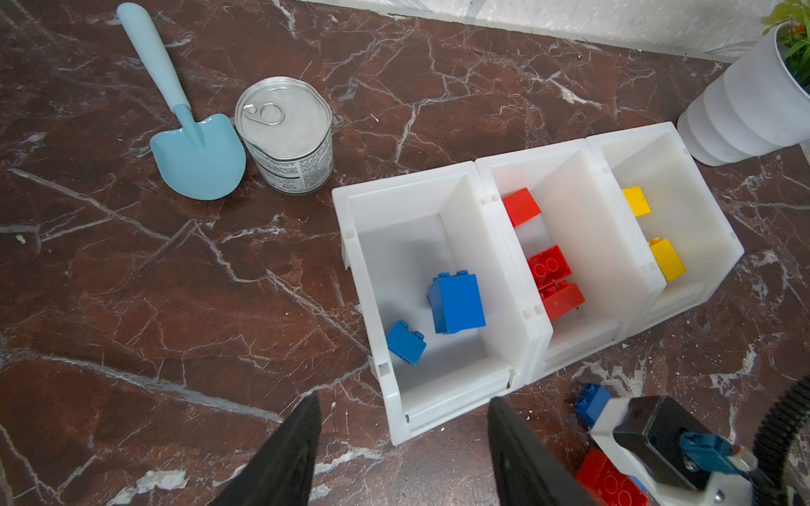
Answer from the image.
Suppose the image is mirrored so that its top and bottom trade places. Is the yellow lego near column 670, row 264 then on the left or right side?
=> right
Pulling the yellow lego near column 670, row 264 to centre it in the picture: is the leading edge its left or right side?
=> left
